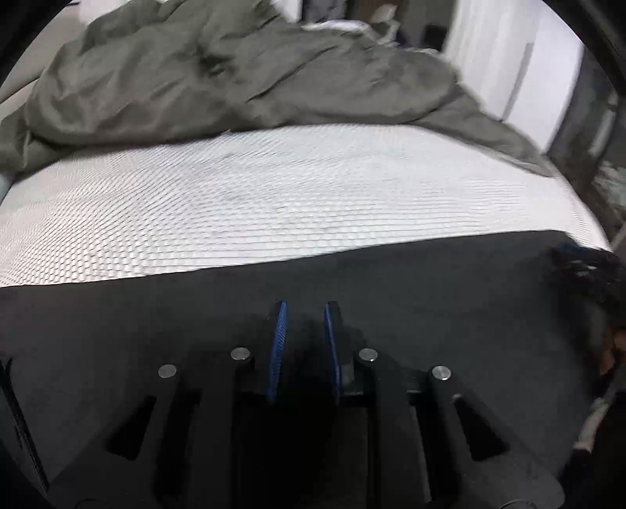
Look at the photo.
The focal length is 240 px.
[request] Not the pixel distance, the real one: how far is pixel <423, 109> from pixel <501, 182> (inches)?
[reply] 10.8
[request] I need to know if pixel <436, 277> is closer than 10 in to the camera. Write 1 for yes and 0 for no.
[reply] 1
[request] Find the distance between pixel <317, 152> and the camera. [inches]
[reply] 13.5
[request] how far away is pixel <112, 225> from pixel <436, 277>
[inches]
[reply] 13.6
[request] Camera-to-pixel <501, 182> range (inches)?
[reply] 14.8
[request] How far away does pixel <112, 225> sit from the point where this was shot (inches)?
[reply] 8.5
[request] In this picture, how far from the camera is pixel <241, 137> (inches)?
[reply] 14.3
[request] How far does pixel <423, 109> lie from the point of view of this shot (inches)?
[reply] 19.6
